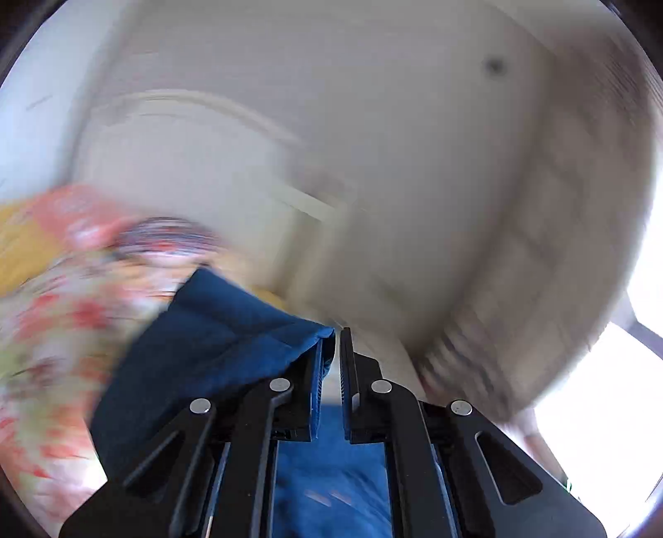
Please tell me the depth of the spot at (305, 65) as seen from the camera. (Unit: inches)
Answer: approximately 33.0 inches
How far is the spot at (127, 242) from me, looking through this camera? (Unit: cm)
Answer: approximately 60.2 centimetres
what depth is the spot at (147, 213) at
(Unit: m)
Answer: approximately 0.965 metres
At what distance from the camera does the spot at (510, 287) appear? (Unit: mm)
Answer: approximately 781 millimetres
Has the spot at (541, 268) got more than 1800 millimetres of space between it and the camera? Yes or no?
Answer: no
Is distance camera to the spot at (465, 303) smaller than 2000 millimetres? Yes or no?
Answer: yes
